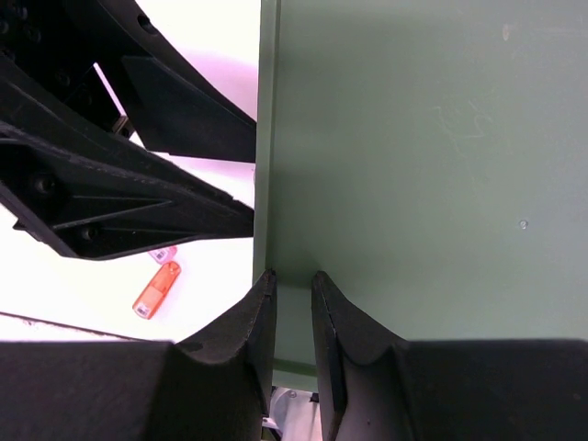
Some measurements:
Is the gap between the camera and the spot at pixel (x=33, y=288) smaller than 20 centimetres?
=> no
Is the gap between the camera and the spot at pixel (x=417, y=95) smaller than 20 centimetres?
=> yes
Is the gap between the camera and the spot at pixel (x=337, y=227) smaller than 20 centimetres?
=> yes
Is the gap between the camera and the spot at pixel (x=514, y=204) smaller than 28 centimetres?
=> yes
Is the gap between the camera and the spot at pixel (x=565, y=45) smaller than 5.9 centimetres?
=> no
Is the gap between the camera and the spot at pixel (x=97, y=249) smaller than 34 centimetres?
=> yes
